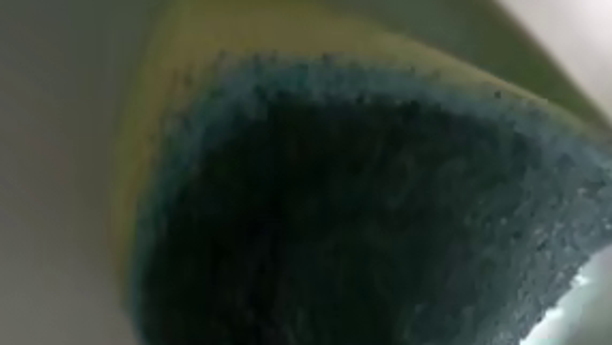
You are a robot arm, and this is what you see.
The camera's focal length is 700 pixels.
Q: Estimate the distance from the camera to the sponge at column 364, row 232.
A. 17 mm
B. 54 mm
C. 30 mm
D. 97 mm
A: D
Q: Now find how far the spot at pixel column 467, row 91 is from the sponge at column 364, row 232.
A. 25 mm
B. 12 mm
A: A
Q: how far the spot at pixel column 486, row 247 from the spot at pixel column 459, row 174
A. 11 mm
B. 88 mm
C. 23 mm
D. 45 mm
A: A
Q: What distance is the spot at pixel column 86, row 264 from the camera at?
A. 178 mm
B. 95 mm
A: B
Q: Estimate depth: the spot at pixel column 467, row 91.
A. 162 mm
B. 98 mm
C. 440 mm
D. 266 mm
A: B
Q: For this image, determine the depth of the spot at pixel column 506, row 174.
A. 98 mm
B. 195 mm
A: A
